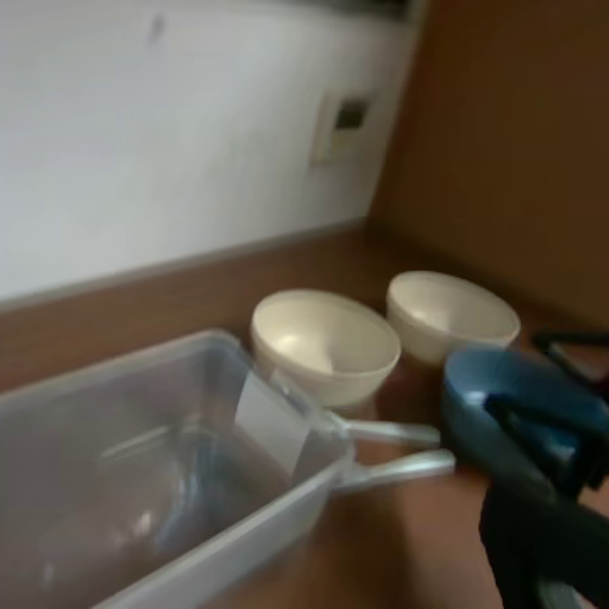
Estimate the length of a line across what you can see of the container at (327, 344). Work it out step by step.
True size ≈ 16.8 cm
Opposite edges: (256, 307), (385, 379)
Size in pixels = sqrt((385 - 256)^2 + (379 - 307)^2) = 148 px
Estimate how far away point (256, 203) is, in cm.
93.0
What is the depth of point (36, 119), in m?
0.625
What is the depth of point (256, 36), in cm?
76.4
